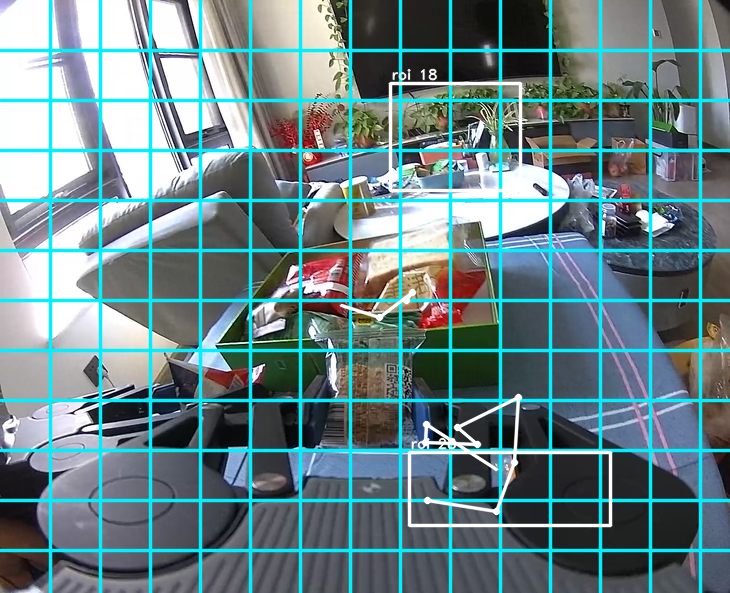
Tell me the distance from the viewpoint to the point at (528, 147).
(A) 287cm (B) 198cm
B
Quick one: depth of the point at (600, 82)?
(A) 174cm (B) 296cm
A
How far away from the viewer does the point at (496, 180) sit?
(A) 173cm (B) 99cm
B
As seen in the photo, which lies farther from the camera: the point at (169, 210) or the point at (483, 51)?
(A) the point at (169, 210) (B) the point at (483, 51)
B
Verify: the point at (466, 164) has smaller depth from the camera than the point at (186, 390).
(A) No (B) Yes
A
